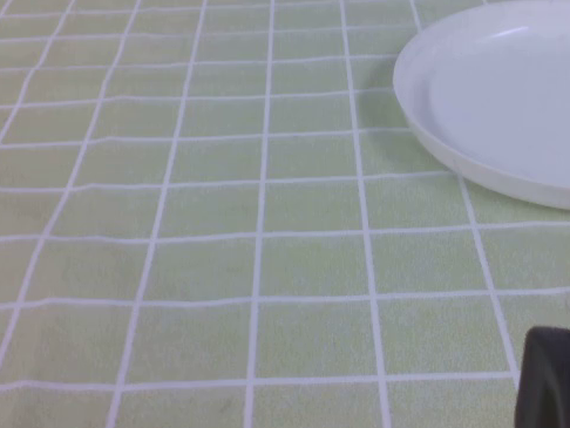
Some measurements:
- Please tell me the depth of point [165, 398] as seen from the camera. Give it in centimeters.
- roughly 25.9cm
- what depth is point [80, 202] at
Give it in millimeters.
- roughly 348mm
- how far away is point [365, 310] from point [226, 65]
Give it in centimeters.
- roughly 21.5cm
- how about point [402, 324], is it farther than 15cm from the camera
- yes
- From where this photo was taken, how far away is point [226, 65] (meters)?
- roughly 0.440m
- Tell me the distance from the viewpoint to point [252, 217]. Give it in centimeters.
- roughly 33.1cm
